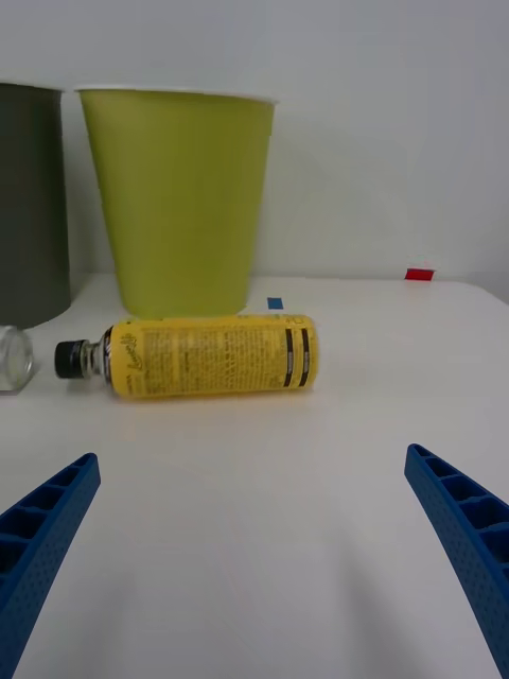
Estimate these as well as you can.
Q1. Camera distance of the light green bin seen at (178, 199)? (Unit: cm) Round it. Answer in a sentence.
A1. The camera is separated from the light green bin seen at (178, 199) by 39 cm.

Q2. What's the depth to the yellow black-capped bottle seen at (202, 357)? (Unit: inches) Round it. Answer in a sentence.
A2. Relative to the camera, the yellow black-capped bottle seen at (202, 357) sits at a depth of 12 in.

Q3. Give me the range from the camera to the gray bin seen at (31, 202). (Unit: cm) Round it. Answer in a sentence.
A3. The camera is separated from the gray bin seen at (31, 202) by 39 cm.

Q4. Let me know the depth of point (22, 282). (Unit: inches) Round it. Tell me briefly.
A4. The camera sees point (22, 282) at a depth of 16 in.

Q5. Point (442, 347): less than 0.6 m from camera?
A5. Yes

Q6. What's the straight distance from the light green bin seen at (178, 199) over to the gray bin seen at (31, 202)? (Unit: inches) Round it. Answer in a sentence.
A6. Measured in 3D, the distance from the light green bin seen at (178, 199) to the gray bin seen at (31, 202) is 5 in.

